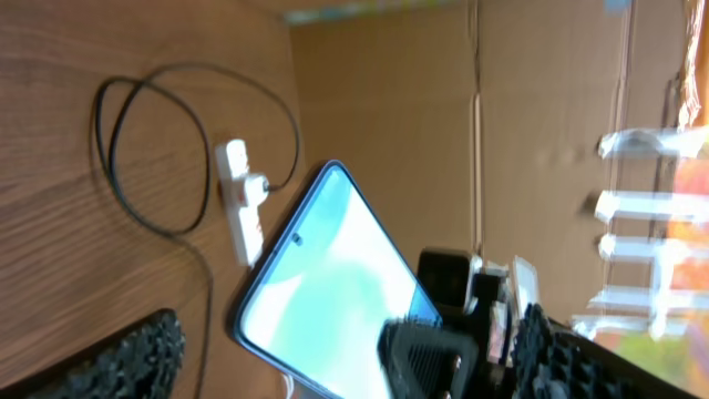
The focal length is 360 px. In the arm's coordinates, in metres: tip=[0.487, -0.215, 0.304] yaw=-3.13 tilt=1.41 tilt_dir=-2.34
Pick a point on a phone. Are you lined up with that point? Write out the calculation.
Phone: at (334, 286)
Where the gripper would land if lowered straight down: left of the image
Error right in the image ≈ 0.046 m
Error up in the image ≈ 0.015 m
Image right, in the arm's axes = (cos(yaw), sin(yaw)) = (cos(-3.13), sin(-3.13)) = (-1.000, -0.012)
Image up, in the arm's axes = (-sin(yaw), cos(yaw)) = (0.012, -1.000)
Move = error right × image right + error up × image up = 0.046 × (-1.000, -0.012) + 0.015 × (0.012, -1.000) = (-0.046, -0.016) m
Goal = tip + move = (0.487, -0.215) + (-0.046, -0.016) = (0.441, -0.231) m
Length of the move = √((-0.046)² + (-0.016)²) = 0.049 m
Lined up (within 0.02 m)? 0.049 ≥ 0.02, so no
